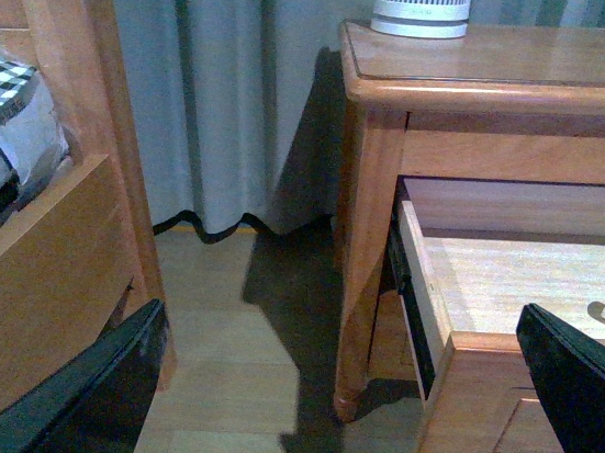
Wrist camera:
Which has the larger depth value, pixel (93, 330) or pixel (286, 12)?
Options: pixel (93, 330) | pixel (286, 12)
pixel (286, 12)
Find the depth of pixel (567, 308).
Options: 0.792 m | 0.082 m | 0.175 m | 0.372 m
0.372 m
Is pixel (363, 397) further away from the camera than pixel (557, 324)?
Options: No | Yes
Yes
I need the depth offset of pixel (57, 45) relative to pixel (19, 134), please.
Options: 0.055 m | 0.088 m | 0.034 m
0.055 m
Work out how far pixel (93, 330) is from pixel (57, 45).
Options: 0.182 m | 0.278 m
0.278 m
For the log: distance between pixel (363, 397) and pixel (567, 308)?
Options: 0.206 m | 0.372 m | 0.114 m
0.372 m
Let me check the distance from pixel (286, 12) to pixel (19, 134).
Options: 0.275 m | 0.537 m
0.537 m
